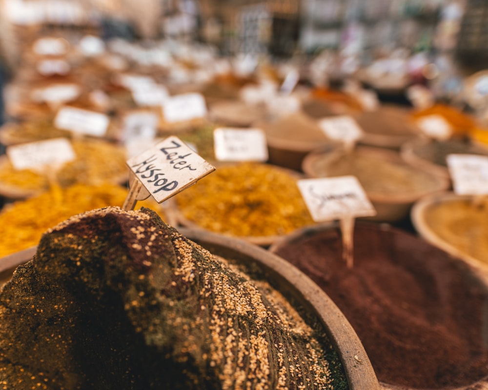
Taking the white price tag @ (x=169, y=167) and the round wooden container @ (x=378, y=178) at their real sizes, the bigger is the round wooden container.
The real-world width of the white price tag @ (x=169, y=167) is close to 8 cm.
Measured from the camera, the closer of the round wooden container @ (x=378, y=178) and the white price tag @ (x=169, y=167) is the white price tag.
